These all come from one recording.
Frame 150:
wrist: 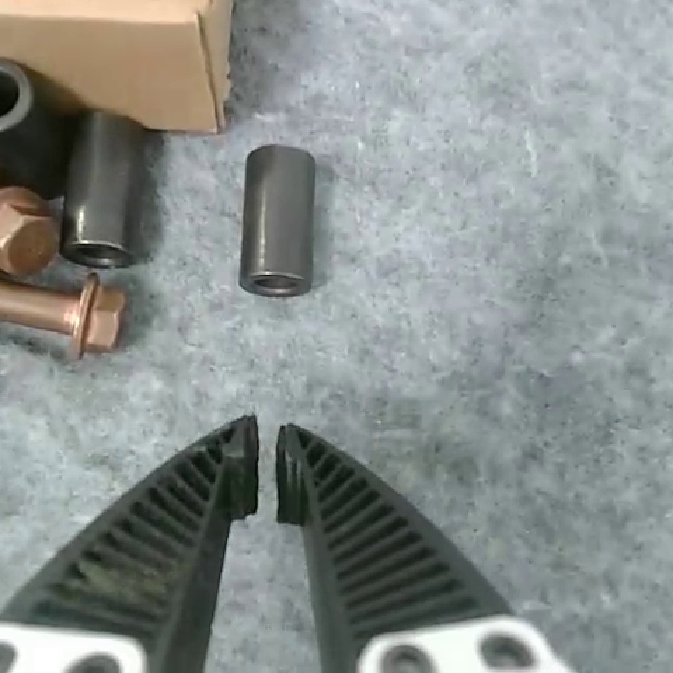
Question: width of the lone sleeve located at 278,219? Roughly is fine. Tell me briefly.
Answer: Close to 0.02 m.

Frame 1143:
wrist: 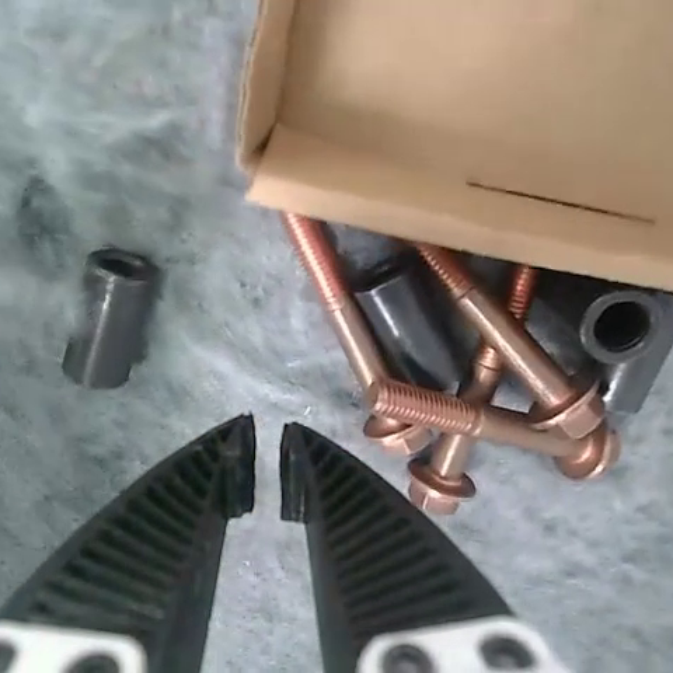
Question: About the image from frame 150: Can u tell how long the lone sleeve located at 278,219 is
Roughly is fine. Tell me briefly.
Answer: Around 0.04 m, longest side.

